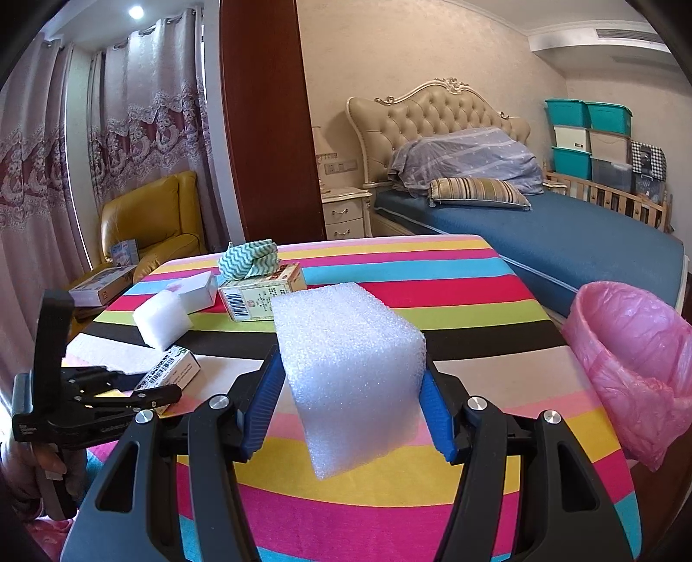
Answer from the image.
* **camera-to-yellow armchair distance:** 1.292 metres
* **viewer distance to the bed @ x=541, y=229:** 0.876 metres
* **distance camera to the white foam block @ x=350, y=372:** 0.087 metres
